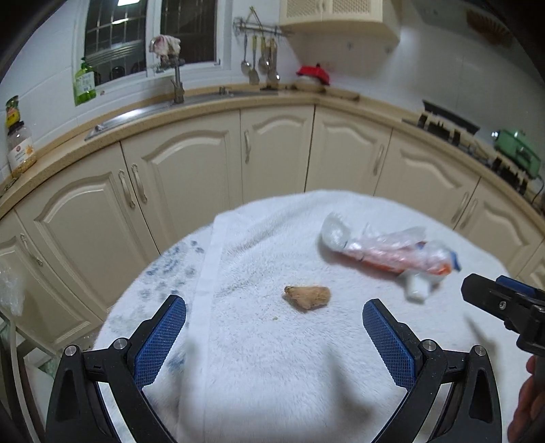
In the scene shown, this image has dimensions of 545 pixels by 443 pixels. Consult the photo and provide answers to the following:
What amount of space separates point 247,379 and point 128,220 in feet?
2.240

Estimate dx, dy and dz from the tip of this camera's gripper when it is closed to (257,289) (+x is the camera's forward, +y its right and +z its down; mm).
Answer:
(108, -19, 20)

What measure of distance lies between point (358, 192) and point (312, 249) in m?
0.847

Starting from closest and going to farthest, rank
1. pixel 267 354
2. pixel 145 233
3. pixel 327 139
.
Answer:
1. pixel 267 354
2. pixel 145 233
3. pixel 327 139

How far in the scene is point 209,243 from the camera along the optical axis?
285 millimetres

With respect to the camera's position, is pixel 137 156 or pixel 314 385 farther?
pixel 137 156

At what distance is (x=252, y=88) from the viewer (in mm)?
1119

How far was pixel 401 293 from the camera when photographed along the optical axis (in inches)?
9.23

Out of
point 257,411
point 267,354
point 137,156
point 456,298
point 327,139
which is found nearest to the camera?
point 257,411

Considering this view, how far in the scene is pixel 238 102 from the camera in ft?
2.201

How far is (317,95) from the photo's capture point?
1.024 meters

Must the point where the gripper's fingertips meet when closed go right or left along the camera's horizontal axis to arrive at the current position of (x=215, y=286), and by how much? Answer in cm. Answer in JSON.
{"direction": "left", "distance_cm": 6.7}

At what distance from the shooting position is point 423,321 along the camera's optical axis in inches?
8.09

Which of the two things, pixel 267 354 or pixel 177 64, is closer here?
pixel 267 354

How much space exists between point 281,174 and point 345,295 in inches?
35.92

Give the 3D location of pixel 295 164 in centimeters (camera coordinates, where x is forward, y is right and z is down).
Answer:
(108.2, 10.4, -39.0)

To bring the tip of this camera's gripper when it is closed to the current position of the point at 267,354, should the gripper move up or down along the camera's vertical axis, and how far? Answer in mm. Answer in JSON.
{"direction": "down", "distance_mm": 71}

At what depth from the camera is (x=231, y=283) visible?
0.243 m

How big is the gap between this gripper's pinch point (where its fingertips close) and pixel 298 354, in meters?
0.093

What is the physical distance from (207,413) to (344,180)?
1088 millimetres

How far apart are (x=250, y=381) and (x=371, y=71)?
1.591 meters

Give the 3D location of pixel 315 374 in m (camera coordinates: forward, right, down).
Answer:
(0.169, 0.037, 0.122)

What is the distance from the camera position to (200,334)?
192mm

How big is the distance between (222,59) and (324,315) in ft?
4.595

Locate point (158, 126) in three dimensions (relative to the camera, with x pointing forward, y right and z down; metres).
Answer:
(0.530, -0.353, -0.345)

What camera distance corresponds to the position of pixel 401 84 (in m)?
0.905

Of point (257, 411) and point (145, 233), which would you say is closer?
point (257, 411)
